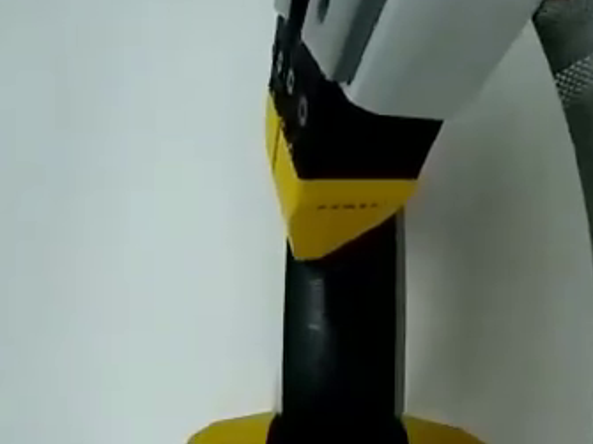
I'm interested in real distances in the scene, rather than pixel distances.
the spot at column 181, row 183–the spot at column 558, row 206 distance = 0.165 m
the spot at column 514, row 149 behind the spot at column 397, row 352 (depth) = 0.040 m
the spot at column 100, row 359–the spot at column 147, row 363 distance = 0.024 m
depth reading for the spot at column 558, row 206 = 0.137 m
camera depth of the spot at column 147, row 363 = 0.135 m
